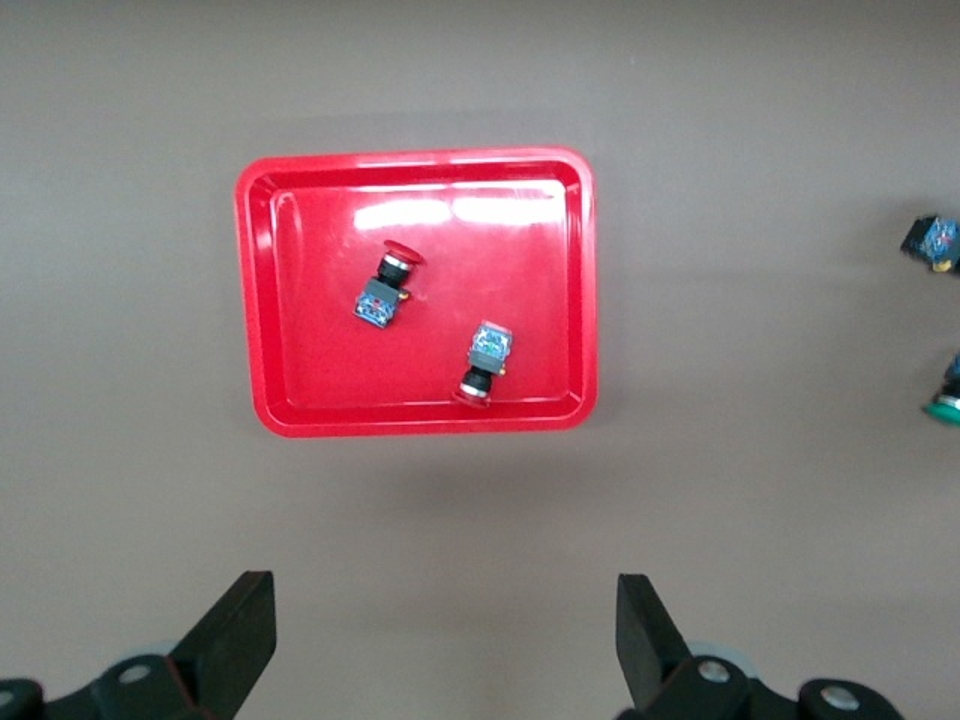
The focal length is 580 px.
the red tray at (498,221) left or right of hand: right
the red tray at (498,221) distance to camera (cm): 56.4
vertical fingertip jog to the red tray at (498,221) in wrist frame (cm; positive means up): 16.7
